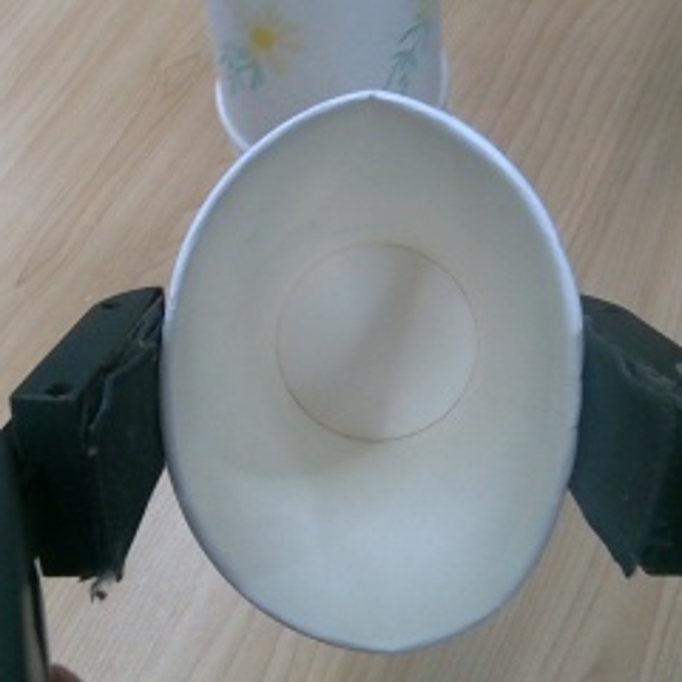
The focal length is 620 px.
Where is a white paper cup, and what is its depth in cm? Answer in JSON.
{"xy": [305, 49], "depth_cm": 14.8}
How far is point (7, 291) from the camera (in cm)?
29.4
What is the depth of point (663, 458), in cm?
7.2
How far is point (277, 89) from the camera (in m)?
0.158
